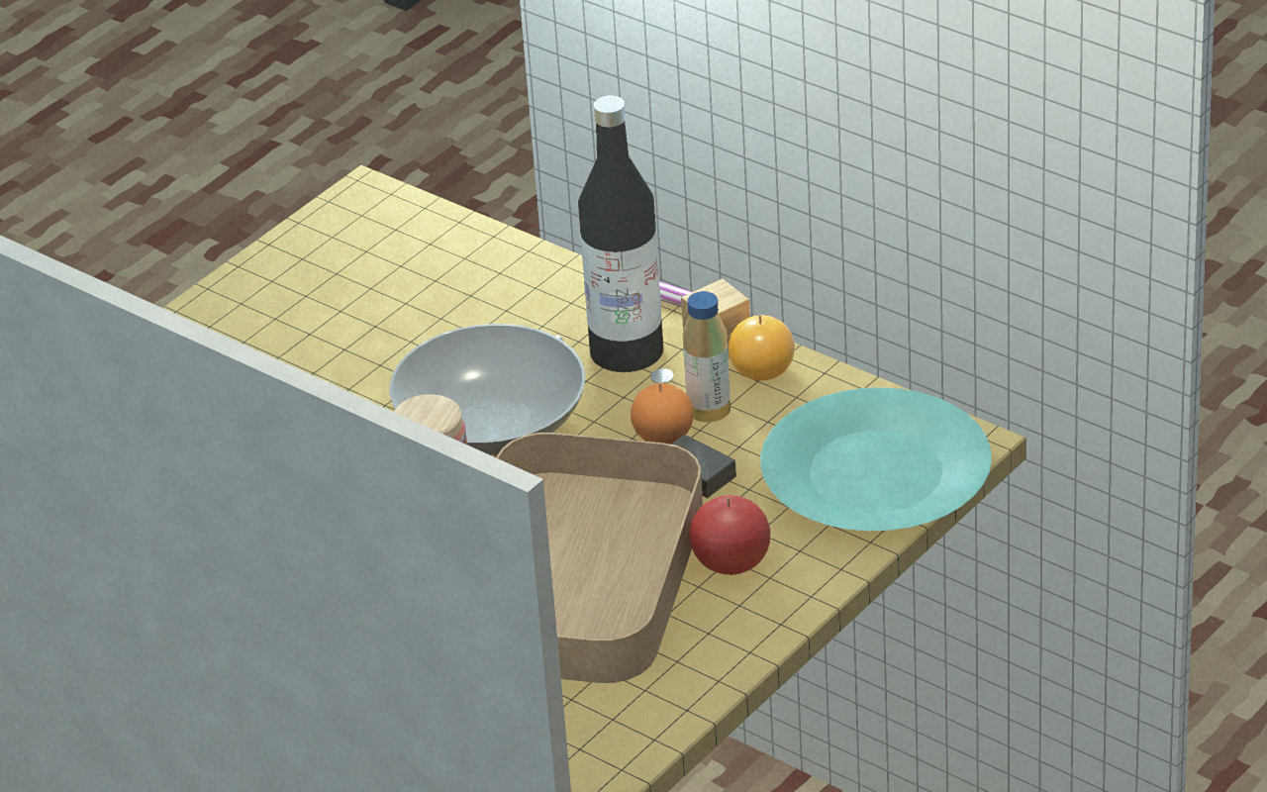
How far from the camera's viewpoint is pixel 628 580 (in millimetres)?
3803

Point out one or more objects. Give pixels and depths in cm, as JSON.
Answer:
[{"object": "bottle", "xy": [620, 251], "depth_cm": 397.8}]

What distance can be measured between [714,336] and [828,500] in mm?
202

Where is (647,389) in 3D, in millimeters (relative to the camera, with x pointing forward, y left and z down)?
(3953, -14, -6)

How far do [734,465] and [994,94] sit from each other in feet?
1.737

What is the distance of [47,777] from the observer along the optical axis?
3992 millimetres

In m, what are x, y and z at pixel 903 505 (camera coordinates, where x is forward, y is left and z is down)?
(3.867, -0.261, 0.106)

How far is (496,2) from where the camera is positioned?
21.184 ft

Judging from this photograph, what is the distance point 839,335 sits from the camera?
4.504 metres

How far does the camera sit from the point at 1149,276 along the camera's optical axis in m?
4.150

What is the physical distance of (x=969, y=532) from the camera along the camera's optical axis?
4.539 meters

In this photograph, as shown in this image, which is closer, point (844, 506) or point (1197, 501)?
point (844, 506)

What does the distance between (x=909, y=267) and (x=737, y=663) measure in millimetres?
802

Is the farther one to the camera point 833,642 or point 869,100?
point 833,642

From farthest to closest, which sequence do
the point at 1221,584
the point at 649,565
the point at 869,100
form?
the point at 1221,584
the point at 869,100
the point at 649,565

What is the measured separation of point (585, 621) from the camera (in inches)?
147.99

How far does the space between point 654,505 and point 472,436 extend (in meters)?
0.218

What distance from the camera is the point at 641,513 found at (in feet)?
12.736
